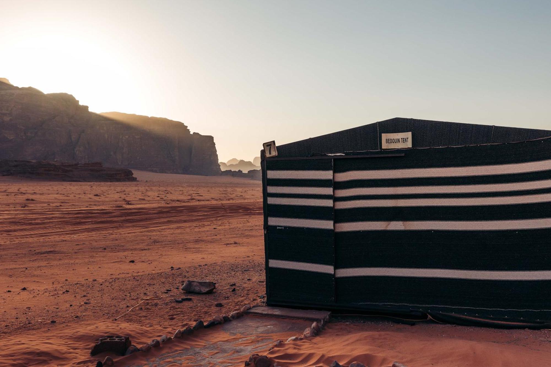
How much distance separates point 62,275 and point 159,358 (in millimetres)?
5508

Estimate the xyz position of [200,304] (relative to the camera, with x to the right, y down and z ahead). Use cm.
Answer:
(-132, 214, 705)

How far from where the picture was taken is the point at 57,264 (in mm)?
10023

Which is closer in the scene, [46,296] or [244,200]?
[46,296]

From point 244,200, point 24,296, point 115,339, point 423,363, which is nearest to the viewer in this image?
point 423,363

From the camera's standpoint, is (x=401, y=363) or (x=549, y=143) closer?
(x=401, y=363)

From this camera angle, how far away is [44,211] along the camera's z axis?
2009cm

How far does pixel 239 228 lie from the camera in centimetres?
1656

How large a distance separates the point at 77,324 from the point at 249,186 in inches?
2594

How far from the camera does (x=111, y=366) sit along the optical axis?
4.51 meters

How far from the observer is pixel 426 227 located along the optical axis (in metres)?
5.59

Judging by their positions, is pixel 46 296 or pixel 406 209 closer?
pixel 406 209

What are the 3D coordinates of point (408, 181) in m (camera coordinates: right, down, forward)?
(1.90, -0.04, 5.70)

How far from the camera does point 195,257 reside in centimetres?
1092

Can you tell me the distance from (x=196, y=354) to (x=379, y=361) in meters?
2.17

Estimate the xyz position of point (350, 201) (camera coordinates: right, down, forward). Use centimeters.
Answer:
(112, 26, 595)

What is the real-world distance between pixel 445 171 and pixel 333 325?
2648 millimetres

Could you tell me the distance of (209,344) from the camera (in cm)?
510

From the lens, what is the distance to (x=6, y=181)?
43250mm

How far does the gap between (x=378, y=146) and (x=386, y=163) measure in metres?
0.28

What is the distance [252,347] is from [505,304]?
3367 millimetres

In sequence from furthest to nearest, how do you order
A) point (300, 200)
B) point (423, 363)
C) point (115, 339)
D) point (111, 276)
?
point (111, 276) → point (300, 200) → point (115, 339) → point (423, 363)

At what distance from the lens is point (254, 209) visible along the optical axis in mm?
24656
